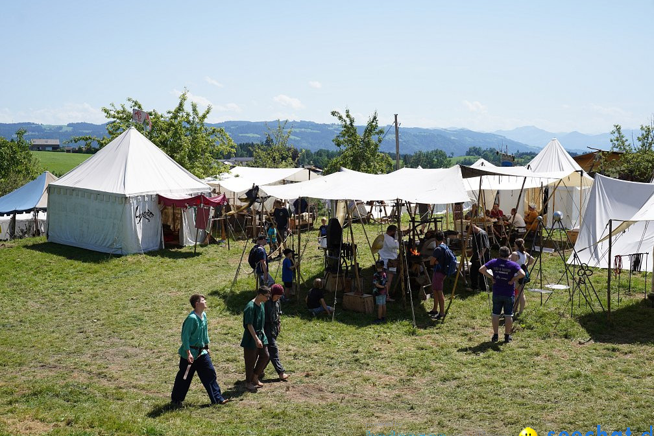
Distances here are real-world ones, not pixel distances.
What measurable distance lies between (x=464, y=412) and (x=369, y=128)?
98.1 ft

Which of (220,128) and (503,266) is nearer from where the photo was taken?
(503,266)

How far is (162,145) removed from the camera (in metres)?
25.8

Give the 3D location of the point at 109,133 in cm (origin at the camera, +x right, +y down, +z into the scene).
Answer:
(-1087, -419, 2877)

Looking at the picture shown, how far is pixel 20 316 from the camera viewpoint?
12.0 metres

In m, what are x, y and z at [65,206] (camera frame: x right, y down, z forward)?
(-8.93, -0.39, 19.62)

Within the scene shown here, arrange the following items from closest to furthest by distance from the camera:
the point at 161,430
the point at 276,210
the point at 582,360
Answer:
the point at 161,430
the point at 582,360
the point at 276,210

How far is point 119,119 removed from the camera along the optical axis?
2793cm

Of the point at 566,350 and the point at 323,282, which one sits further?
the point at 323,282

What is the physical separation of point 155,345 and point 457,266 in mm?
6026

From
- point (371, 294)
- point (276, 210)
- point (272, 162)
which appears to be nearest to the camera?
point (371, 294)

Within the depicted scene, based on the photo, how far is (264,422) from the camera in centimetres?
673

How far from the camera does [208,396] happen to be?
25.1 feet

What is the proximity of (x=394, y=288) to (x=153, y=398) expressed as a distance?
6.10 meters

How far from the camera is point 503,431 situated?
6243 mm

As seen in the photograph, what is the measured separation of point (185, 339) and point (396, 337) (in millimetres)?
4443

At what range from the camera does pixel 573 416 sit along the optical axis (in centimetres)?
656

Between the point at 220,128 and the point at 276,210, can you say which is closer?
the point at 276,210

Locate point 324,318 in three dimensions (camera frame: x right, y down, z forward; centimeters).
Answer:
(-5, 198, 1144)

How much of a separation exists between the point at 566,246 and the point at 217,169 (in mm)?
16006

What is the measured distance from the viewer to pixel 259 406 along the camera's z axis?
23.8 ft

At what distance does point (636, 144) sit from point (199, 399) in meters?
35.8

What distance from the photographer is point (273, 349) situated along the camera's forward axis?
8.08m
